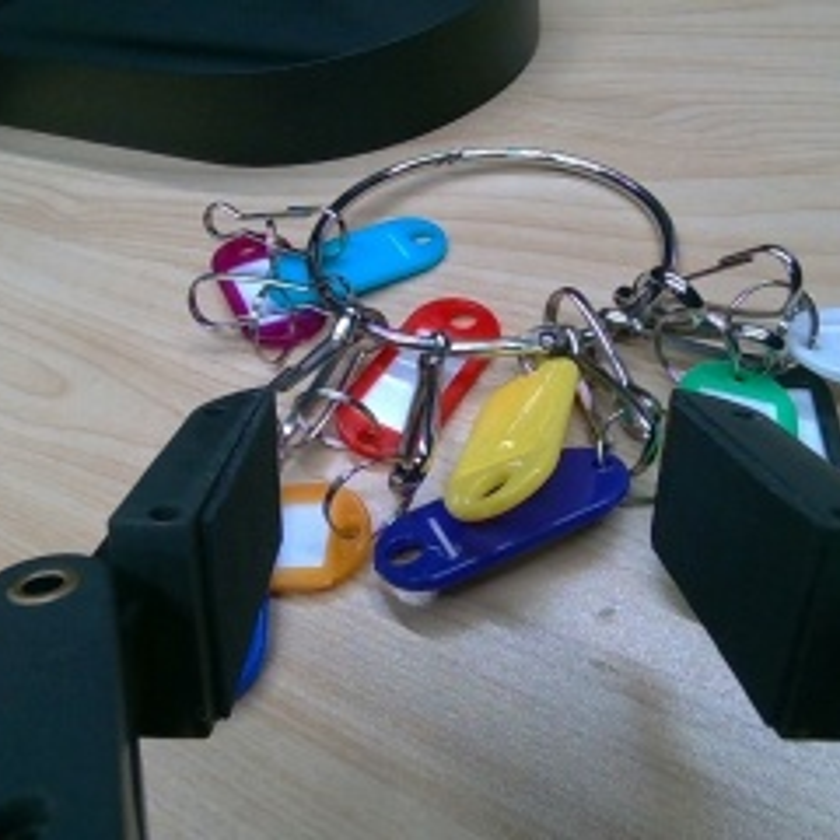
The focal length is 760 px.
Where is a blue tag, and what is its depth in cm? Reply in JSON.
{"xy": [439, 551], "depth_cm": 12.9}
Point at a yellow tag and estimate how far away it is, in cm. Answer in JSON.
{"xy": [519, 428], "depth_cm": 13.4}
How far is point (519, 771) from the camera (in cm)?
11.3
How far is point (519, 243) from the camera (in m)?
0.193
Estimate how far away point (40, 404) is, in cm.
18.1
